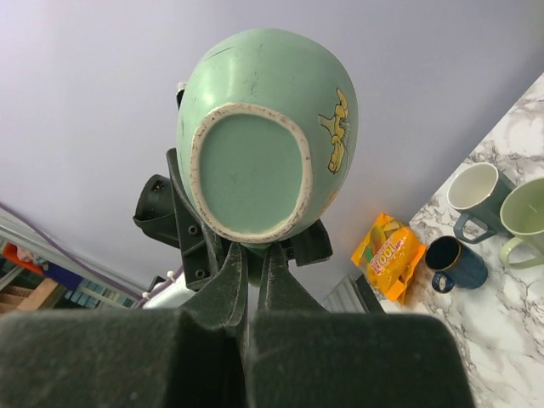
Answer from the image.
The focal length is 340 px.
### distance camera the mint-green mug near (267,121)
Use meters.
0.096 m

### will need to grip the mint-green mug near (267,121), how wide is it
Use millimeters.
63 mm

